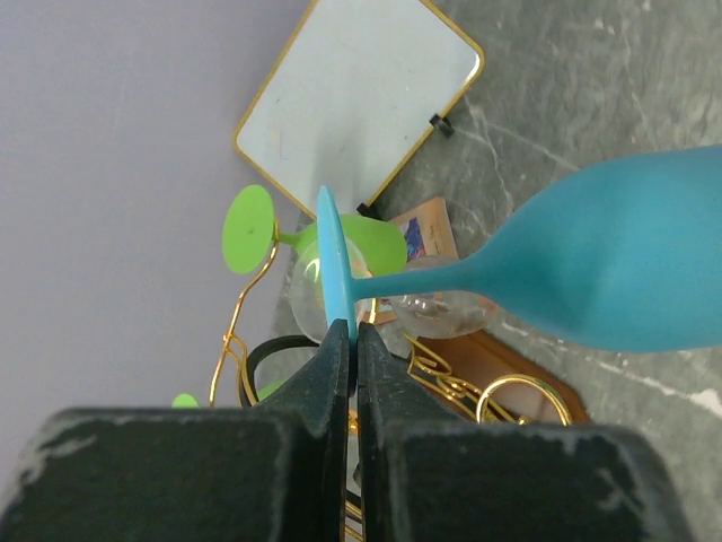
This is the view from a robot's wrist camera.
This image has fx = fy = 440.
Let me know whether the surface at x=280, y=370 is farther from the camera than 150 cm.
no
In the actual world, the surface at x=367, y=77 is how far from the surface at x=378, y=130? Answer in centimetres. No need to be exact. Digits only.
6
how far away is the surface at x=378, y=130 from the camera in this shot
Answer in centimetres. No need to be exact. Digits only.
56
